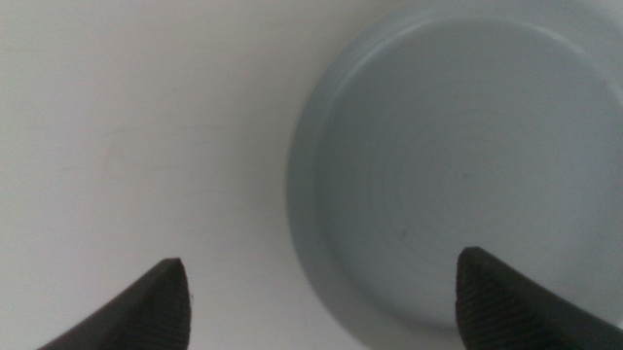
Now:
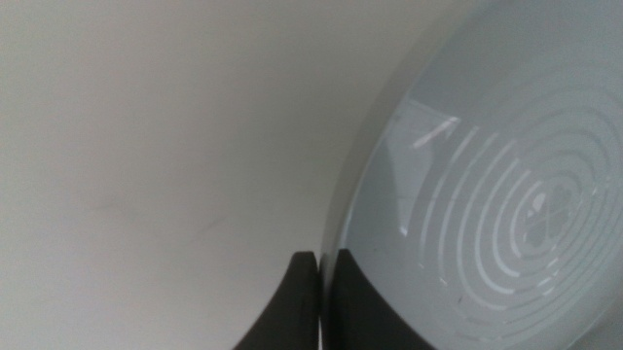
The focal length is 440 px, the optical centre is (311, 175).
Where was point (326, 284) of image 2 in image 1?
on the gripper
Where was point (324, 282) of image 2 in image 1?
on the gripper
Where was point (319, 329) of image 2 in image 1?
on the gripper
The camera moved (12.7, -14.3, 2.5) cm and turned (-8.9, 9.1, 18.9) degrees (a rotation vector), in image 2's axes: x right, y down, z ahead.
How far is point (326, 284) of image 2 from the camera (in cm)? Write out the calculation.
Match in image 1: it moves with the camera, so can't triangulate
Depth ≈ 11.1 cm
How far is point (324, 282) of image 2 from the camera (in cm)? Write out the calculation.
Match in image 1: it moves with the camera, so can't triangulate
Depth ≈ 11.2 cm
